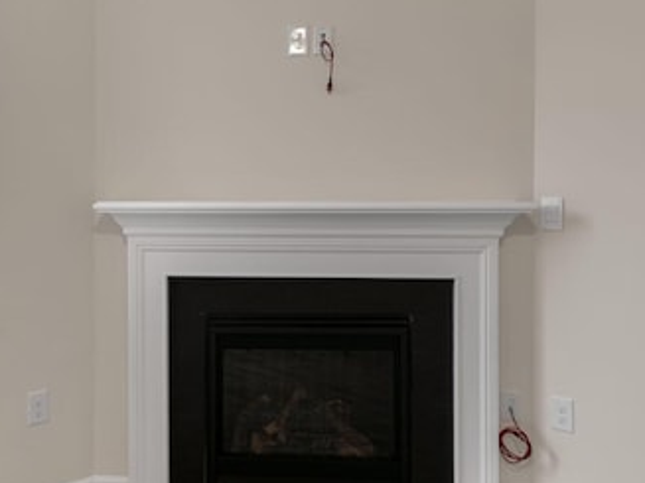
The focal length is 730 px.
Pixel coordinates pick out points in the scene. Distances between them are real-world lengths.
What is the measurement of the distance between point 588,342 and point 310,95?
4.37ft

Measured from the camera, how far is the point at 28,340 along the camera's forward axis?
8.51 feet

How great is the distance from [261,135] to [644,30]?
1.33 m

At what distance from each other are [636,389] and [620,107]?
95cm

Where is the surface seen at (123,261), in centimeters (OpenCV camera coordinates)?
(-78, 8, 278)

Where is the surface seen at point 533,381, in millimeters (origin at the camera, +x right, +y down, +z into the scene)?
(773, 520, 2805)

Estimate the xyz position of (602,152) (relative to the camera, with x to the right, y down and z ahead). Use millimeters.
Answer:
(951, -304, 2627)

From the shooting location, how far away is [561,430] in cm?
275

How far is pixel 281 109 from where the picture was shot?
9.10 ft

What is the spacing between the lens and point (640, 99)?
8.31ft

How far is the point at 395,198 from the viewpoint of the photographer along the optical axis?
278 centimetres

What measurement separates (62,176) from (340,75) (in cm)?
111

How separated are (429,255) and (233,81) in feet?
3.22

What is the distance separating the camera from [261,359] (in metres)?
2.84

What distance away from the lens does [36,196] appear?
8.53ft

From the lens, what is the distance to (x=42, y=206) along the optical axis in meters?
2.62

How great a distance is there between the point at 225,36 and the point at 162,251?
852 millimetres

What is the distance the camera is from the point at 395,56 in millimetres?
2769
